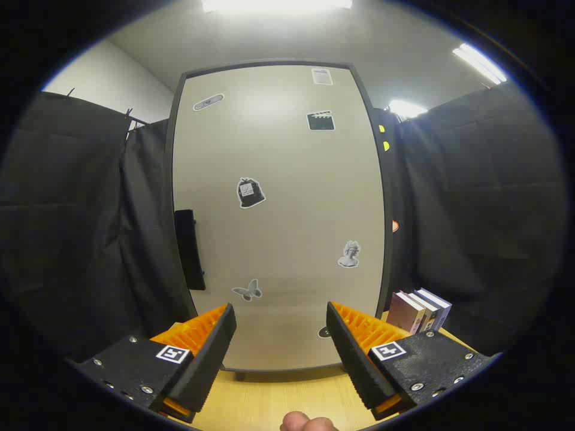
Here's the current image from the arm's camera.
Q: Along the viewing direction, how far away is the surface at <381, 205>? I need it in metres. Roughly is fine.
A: It's about 0.24 meters away.
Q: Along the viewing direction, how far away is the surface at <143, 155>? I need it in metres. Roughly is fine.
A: It's about 0.90 meters away.
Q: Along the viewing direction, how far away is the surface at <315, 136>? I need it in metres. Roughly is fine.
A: It's about 0.23 meters away.
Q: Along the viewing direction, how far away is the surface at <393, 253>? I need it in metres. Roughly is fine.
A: It's about 0.88 meters away.
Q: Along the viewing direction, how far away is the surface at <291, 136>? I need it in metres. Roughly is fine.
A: It's about 0.23 meters away.
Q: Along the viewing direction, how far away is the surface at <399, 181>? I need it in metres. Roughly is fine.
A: It's about 0.93 meters away.
